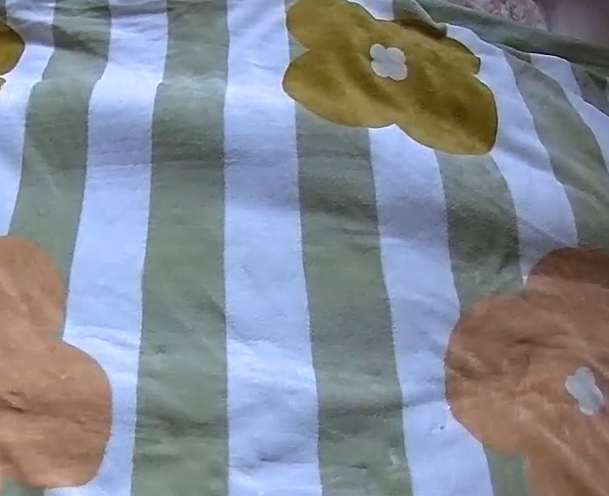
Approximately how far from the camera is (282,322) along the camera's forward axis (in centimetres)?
45.4

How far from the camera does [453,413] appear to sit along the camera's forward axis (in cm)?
43.1

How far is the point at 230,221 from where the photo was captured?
49.8 cm

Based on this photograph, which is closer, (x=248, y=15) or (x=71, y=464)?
(x=71, y=464)

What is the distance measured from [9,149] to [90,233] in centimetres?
14.2

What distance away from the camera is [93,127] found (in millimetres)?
516

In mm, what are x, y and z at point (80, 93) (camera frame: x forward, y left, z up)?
(529, 227, 172)

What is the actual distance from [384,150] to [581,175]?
21.9 centimetres

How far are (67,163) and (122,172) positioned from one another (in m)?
0.061

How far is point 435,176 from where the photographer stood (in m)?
0.518

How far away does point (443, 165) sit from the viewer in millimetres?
527

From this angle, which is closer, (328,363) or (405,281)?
(328,363)

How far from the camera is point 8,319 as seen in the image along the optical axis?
0.418 metres

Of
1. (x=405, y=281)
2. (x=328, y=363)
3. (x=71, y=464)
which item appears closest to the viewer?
(x=71, y=464)

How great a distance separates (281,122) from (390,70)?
0.164 metres

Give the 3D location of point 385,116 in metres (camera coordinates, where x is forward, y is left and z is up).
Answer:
(0.562, -0.089, 0.139)

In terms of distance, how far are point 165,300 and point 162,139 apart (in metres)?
0.168

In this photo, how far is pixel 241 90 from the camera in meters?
0.558

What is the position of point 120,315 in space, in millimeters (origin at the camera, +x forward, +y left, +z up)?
(440, 156, -56)

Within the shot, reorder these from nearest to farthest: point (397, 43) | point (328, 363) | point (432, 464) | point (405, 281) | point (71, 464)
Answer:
point (71, 464) < point (432, 464) < point (328, 363) < point (405, 281) < point (397, 43)

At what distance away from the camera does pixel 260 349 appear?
43.8cm

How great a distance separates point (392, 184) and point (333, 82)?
0.484 ft

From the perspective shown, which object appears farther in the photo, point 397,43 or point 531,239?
point 397,43
